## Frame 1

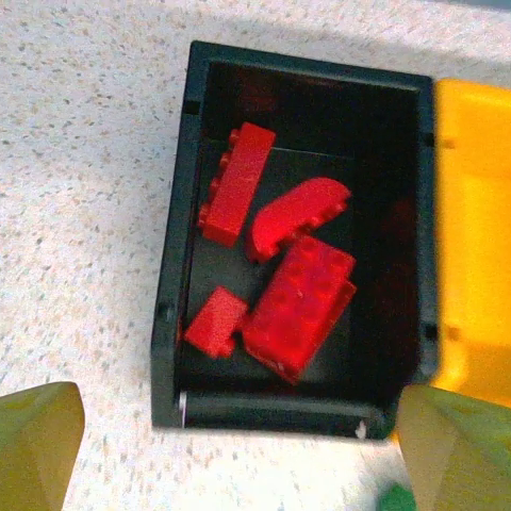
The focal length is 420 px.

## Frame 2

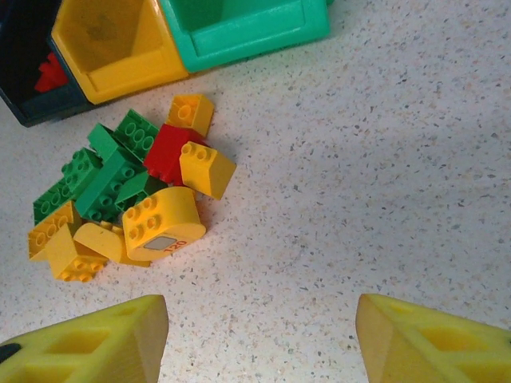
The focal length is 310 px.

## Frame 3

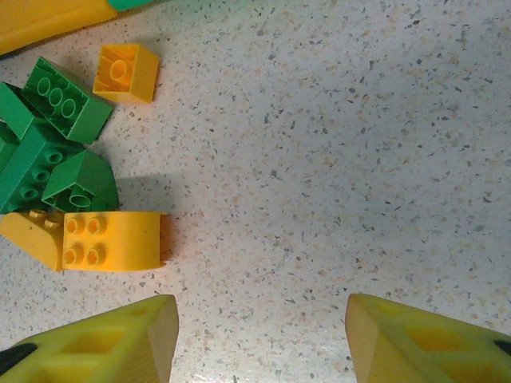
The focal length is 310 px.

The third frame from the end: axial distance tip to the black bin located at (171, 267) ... 3 inches
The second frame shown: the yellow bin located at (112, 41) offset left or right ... 6 inches to the left
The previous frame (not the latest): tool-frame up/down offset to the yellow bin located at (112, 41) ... 3 inches up
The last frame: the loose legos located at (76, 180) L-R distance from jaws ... 4 inches to the left
